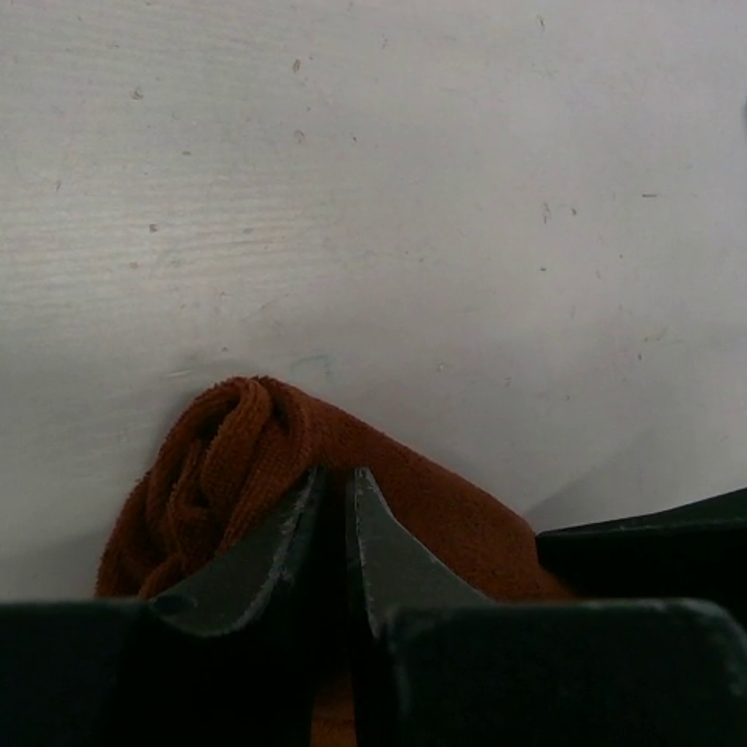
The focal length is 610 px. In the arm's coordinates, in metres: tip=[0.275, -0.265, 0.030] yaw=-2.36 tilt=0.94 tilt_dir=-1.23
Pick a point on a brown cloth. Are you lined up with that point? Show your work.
Brown cloth: pixel (245, 442)
Spot straight below the gripper: (337, 478)
Gap right in the image ~ -0.024 m
Gap up in the image ~ 0.011 m
Image right, in the arm's axes = (cos(yaw), sin(yaw)) = (cos(-2.36), sin(-2.36)) = (-0.710, -0.704)
Image up, in the arm's axes = (-sin(yaw), cos(yaw)) = (0.704, -0.710)
Move = gap right * image right + gap up * image up = -0.024 * (-0.710, -0.704) + 0.011 * (0.704, -0.710) = (0.025, 0.009) m
New position = tip + move = (0.275, -0.265) + (0.025, 0.009) = (0.300, -0.256) m
Length of the move = sqrt(0.025**2 + 0.009**2) = 0.027 m
Lined up (within 0.02 m)? 0.027 >= 0.02, so no
